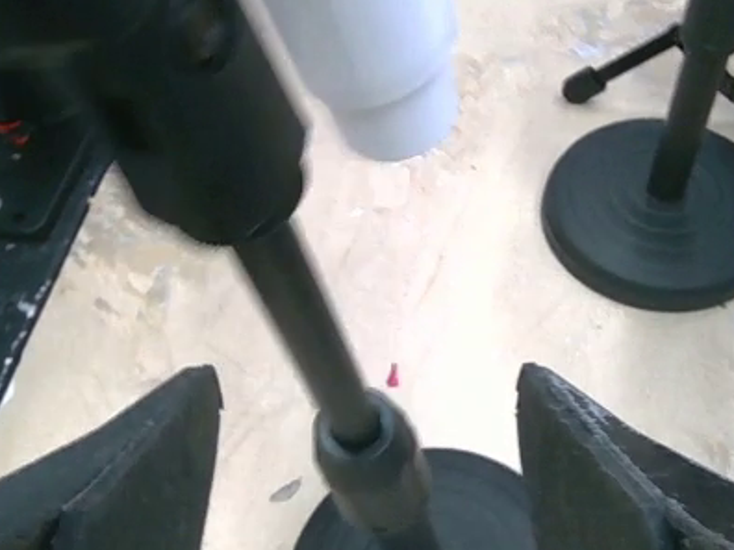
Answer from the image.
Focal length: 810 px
more remote of point [195, 482] and point [375, 310]: Point [375, 310]
line length point [568, 167] to point [388, 330]: 0.12m
Distance (point [375, 310], point [195, 482]): 0.24m
depth reading for point [521, 139]: 0.43m
nearest to cam (point [388, 330]|point [621, 119]): Point [388, 330]
spatial distance point [67, 304] to point [521, 139]: 0.25m
camera-to-point [67, 304] distance: 0.39m
point [568, 167] camera range: 0.40m
